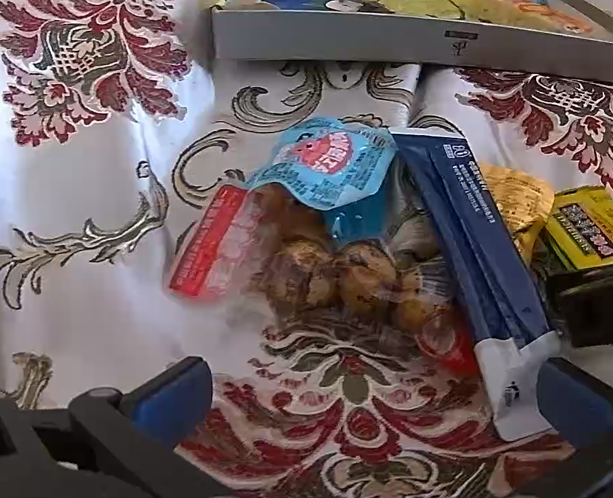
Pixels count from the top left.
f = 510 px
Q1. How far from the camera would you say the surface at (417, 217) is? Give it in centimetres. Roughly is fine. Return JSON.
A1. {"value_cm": 25}

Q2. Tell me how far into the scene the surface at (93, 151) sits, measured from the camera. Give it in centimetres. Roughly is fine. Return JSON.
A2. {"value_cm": 26}

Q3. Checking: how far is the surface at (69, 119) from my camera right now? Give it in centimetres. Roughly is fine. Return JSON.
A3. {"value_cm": 27}

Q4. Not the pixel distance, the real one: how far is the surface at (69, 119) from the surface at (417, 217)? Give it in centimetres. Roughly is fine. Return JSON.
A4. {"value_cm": 20}

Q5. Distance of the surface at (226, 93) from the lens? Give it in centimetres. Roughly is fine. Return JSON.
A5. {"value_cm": 34}

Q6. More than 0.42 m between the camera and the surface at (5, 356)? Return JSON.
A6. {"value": false}

